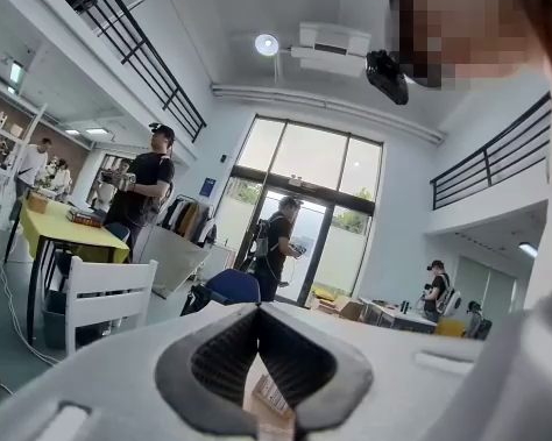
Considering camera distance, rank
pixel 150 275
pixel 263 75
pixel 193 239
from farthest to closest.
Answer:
1. pixel 263 75
2. pixel 193 239
3. pixel 150 275

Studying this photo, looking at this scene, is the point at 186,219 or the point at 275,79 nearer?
the point at 186,219

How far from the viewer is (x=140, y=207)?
4.194 feet

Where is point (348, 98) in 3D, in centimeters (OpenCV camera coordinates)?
(190.9, -309.1, 382.0)

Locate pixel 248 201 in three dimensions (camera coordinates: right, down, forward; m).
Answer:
(-0.653, -0.450, 4.149)

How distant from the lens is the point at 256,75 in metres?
4.356

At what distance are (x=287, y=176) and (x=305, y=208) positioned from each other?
0.921 m

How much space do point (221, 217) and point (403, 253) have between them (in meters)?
4.196

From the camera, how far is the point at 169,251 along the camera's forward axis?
259.7 cm

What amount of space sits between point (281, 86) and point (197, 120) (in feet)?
8.028

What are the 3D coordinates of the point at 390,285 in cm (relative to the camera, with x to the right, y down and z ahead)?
(242.3, 135.9, 327.6)

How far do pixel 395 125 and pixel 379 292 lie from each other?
3.851 metres

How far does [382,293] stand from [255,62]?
21.765ft

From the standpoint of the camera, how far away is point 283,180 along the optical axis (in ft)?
13.521

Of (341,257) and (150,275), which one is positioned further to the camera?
(341,257)

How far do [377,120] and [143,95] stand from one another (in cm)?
492.9

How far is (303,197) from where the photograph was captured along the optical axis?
13.169 feet

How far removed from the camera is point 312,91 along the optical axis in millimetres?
3969

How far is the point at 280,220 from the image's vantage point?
1.777m

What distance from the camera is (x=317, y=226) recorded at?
388.9cm

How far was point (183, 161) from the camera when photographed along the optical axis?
3848 millimetres

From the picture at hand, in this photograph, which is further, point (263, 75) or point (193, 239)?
point (263, 75)

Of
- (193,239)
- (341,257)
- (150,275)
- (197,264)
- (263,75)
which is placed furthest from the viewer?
(263,75)
